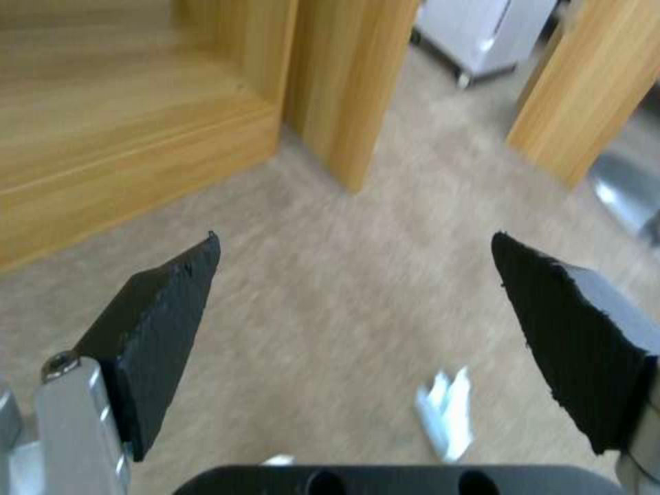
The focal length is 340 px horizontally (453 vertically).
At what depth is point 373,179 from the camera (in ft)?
2.540

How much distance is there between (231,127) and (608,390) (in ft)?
1.898

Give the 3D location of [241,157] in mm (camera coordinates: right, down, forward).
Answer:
(-174, -126, 627)

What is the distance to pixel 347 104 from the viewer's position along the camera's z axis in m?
0.603

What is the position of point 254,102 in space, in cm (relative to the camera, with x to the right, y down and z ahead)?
(-14.8, -20.3, 62.2)

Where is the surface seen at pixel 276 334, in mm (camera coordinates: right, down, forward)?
(-83, 97, 486)

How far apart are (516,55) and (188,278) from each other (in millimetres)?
1519

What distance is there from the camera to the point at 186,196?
0.569 metres

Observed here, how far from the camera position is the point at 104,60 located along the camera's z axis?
22.13 inches

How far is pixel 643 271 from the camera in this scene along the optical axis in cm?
94.7

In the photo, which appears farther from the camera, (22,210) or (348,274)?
(348,274)

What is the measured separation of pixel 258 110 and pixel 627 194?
4.466 feet

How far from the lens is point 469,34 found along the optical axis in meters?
1.117

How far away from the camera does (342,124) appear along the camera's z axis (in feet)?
2.045

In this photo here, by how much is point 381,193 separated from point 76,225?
0.555 metres

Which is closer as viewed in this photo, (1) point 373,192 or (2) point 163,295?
(2) point 163,295

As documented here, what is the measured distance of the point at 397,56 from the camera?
0.528 meters

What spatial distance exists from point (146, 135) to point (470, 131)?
95.9cm

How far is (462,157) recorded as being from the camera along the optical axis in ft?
3.210

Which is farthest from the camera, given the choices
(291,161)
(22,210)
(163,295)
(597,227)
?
(597,227)

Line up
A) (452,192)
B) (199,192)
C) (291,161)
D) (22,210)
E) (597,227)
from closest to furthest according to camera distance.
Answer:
(22,210) → (199,192) → (291,161) → (452,192) → (597,227)

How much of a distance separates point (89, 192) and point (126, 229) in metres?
0.068

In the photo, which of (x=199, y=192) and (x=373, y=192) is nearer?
(x=199, y=192)
